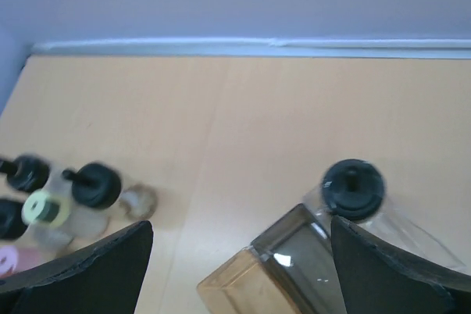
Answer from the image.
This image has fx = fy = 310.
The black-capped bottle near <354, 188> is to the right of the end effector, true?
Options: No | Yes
Yes
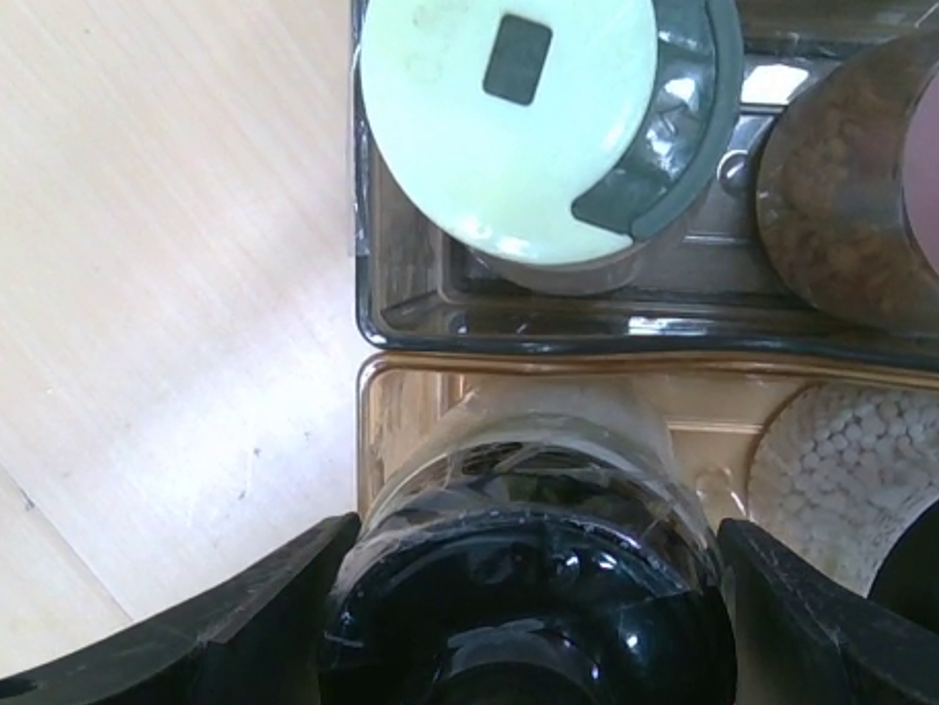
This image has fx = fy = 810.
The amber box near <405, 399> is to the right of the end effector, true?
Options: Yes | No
No
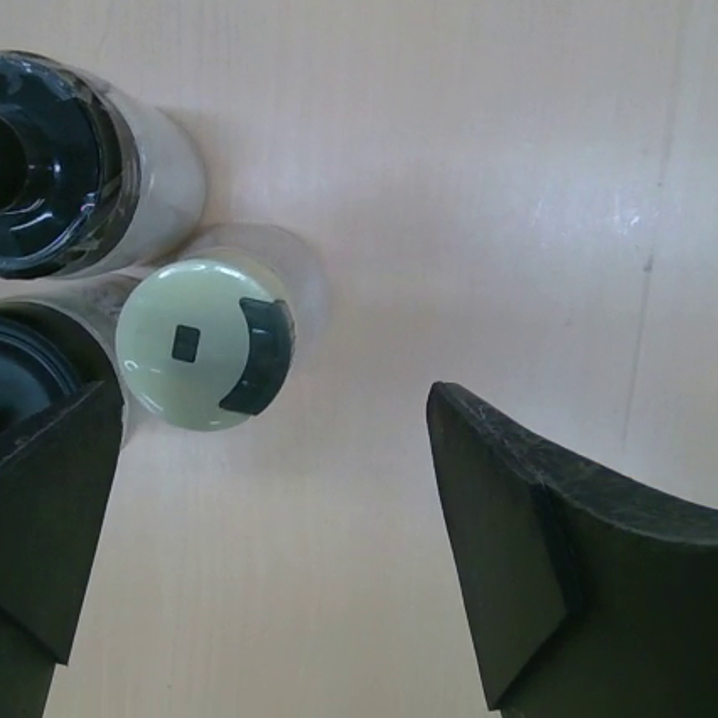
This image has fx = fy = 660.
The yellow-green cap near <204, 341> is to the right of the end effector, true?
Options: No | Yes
No
